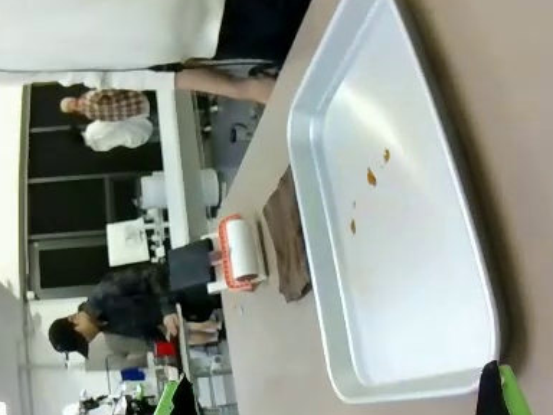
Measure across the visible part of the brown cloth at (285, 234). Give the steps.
Physical size ≈ 16.8 cm
Endpoints: (276, 186), (297, 298)
Apparent size = √((297 − 276)² + (298 − 186)²) = 114 px
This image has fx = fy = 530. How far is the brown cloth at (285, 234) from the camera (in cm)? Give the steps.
Depth = focal length × physical size ÷ apparent size = 530 × 16.8 ÷ 114 = 78.1 cm
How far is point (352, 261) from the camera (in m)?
0.552
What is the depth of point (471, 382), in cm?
32.0
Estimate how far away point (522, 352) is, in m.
0.293
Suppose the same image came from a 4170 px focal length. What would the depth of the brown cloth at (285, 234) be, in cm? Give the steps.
Depth = focal length × physical size ÷ apparent size = 4170 × 16.8 ÷ 114 = 614.5 cm
